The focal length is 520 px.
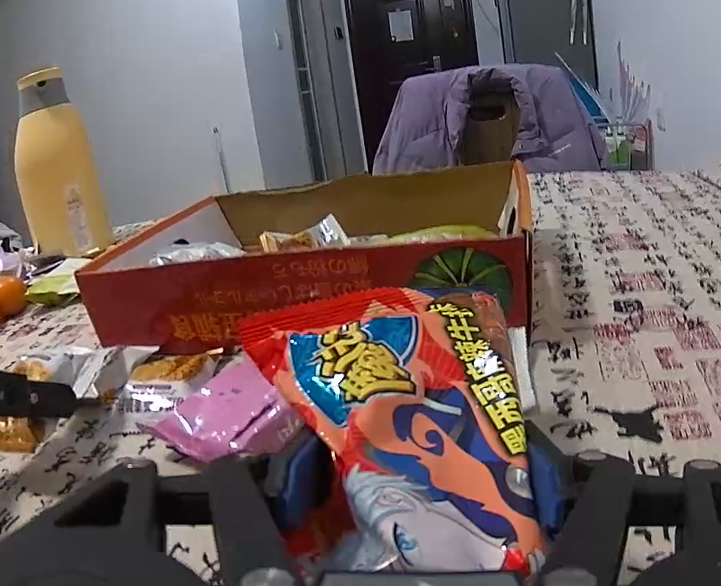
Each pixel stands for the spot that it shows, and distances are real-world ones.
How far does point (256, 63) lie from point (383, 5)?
2.147 metres

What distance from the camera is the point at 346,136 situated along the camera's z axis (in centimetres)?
451.0

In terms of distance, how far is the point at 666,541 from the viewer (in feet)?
0.462

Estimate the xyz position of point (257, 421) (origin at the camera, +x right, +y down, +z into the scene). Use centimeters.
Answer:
(-4.8, 5.8, 22.7)

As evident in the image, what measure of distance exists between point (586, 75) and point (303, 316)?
3.147m

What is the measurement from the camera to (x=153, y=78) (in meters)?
2.795

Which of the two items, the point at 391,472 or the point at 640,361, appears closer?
the point at 391,472

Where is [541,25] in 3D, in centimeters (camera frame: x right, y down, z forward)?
(103.3, -161.8, 264.3)

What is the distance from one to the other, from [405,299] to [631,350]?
0.170 m

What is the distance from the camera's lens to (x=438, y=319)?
15.6cm

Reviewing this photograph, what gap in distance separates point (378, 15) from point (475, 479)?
16.403 feet

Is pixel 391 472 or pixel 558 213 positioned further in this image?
pixel 558 213

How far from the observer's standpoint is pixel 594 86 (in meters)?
2.673

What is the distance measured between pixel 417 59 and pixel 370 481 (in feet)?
16.070

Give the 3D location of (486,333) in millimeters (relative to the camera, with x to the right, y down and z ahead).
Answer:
(38, 12, 152)

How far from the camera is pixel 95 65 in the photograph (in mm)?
2819

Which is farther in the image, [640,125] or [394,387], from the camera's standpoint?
[640,125]

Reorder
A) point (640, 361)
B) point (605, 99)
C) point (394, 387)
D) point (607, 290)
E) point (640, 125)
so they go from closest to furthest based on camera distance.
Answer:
point (394, 387)
point (640, 361)
point (607, 290)
point (640, 125)
point (605, 99)

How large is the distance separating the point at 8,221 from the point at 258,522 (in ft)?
14.582

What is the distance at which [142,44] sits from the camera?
2716 millimetres

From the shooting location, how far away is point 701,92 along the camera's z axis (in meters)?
1.222

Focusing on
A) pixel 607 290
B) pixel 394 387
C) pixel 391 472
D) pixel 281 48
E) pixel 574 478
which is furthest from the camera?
pixel 281 48

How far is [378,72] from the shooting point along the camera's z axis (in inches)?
179.92
